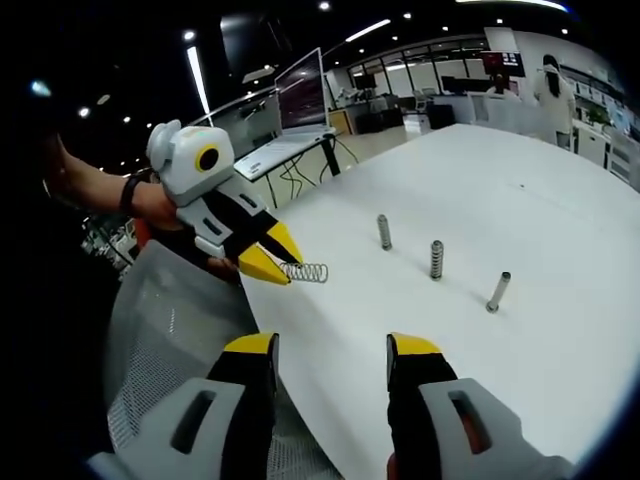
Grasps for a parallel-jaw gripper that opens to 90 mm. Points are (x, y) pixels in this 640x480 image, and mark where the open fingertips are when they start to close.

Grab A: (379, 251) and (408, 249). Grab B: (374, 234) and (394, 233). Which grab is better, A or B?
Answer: B

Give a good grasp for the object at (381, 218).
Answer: [[374, 234], [395, 233]]

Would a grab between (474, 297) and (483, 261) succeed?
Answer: No

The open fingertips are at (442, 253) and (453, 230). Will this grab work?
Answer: No

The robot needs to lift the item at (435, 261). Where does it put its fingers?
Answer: [[416, 255], [457, 270]]

